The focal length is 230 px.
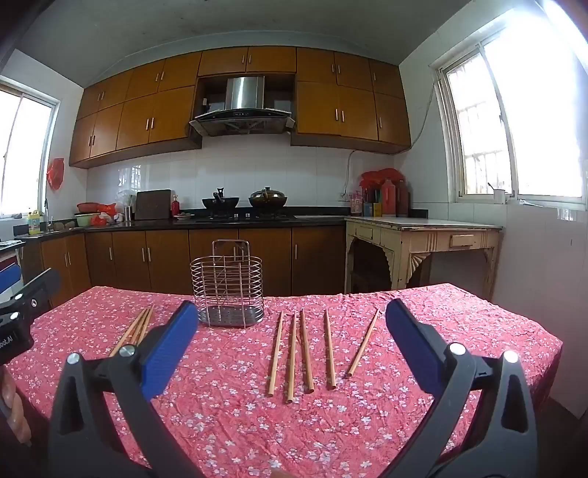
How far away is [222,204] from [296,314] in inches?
54.33

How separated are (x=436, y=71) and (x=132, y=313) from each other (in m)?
2.465

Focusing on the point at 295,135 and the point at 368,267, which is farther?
the point at 295,135

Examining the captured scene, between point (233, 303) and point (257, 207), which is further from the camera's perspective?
point (257, 207)

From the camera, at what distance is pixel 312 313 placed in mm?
495

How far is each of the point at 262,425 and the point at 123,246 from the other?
6.014 ft

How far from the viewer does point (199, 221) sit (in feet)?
5.312

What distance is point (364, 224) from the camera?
1224 mm

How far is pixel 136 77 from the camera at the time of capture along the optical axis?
1.399 metres

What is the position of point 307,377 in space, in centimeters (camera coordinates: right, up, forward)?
(2.0, -19.2, 27.5)

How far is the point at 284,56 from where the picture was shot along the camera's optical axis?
61.51 inches

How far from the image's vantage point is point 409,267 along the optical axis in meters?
0.860

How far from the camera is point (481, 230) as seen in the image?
34.19 inches

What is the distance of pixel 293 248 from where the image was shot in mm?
1603

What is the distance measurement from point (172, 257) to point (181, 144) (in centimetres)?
101.2

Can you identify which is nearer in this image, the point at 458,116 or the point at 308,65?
the point at 458,116

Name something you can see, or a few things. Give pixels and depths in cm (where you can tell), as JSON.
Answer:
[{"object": "cream side table", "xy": [423, 230], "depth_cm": 83.5}, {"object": "wire utensil holder", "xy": [227, 291]}]

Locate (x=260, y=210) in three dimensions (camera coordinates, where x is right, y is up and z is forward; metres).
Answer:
(-0.266, 0.236, 1.810)
